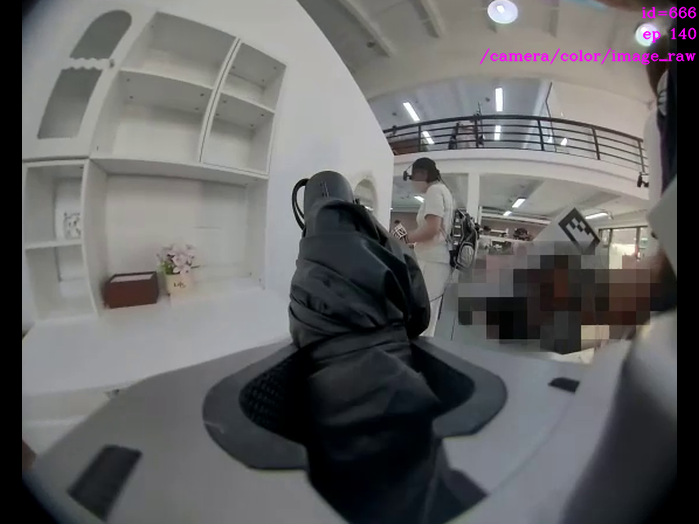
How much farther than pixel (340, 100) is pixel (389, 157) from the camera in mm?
815
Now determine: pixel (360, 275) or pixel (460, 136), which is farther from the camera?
pixel (460, 136)
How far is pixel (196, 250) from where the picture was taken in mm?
693
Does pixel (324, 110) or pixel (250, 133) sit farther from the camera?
pixel (324, 110)
